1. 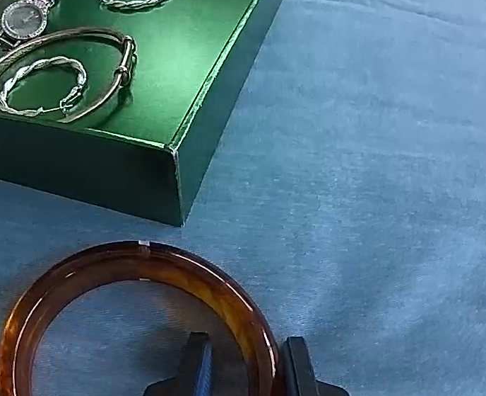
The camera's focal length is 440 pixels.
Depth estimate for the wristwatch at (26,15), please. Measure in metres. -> 0.18 metres
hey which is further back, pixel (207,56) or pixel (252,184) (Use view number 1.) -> Pixel (207,56)
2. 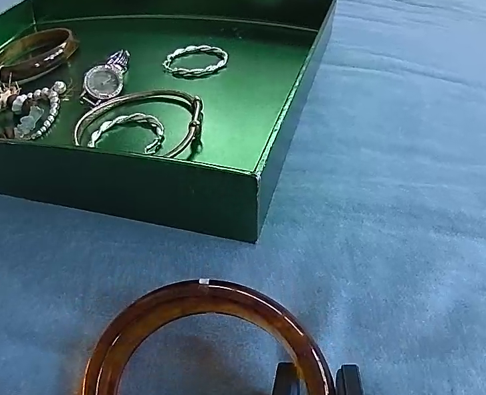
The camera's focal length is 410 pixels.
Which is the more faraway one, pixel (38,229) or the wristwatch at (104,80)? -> The wristwatch at (104,80)
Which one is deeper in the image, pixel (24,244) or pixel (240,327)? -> Pixel (24,244)
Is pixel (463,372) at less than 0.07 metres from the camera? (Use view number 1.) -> No
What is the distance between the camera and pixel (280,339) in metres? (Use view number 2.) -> 0.11 metres
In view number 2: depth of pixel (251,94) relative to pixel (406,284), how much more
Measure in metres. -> 0.09 metres
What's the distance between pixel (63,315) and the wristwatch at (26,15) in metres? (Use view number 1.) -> 0.15 metres
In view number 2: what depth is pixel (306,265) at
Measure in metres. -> 0.15 metres
